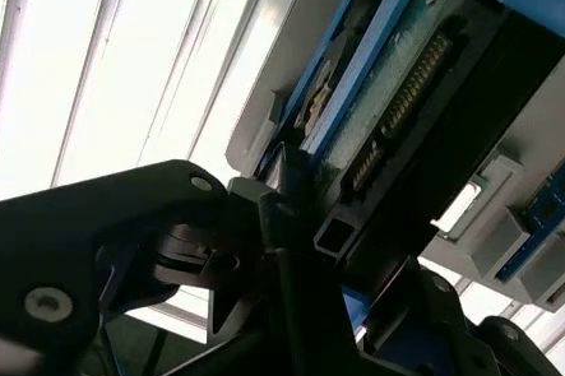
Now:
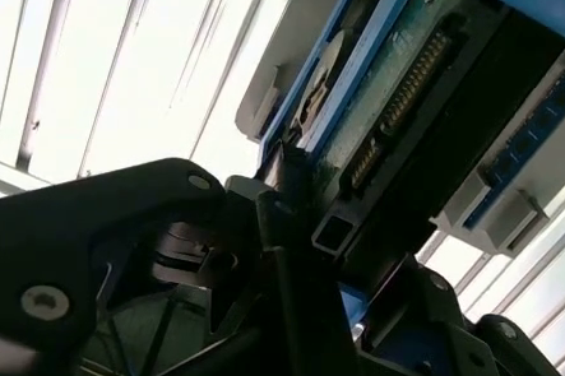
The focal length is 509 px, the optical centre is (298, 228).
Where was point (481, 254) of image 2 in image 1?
[511, 301]
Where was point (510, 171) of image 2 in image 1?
[555, 216]
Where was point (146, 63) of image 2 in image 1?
[118, 85]
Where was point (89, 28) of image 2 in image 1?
[50, 45]
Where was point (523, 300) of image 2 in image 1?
[560, 348]
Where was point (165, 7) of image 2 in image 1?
[139, 19]
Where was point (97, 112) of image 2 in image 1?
[63, 143]
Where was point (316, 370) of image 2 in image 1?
on the gripper
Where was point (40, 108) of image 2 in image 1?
out of view
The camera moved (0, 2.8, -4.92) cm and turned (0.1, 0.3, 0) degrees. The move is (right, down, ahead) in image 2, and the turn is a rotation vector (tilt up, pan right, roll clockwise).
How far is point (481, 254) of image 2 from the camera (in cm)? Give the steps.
Same point in image 1: (511, 301)
Lens distortion: small
With the camera's turn undone = (511, 301) rotated by (-0.1, -0.3, 0) degrees = (508, 302)
Disparity in y = 302 - 254 = 48 px
Pixels from centre = 302 - 228 = 74 px
Depth = (focal length * move down - pixels from centre * move ahead) / disparity = (509 * 2.8 - 74 * (-4.92)) / 48 = (1425.2 - (-364.08)) / 48 = 1789.28 / 48 = 37.3 cm
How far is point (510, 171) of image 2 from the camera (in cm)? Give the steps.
Same point in image 1: (555, 216)
Lens distortion: small
With the camera's turn undone = (555, 216) rotated by (-0.1, -0.3, 0) degrees = (552, 217)
Disparity in y = 217 - 171 = 46 px
Pixels from centre = 217 - 228 = -11 px
Depth = (focal length * move down - pixels from centre * move ahead) / disparity = (509 * 2.8 - (-11) * (-4.92)) / 46 = (1425.2 - 54.12) / 46 = 1371.08 / 46 = 29.8 cm
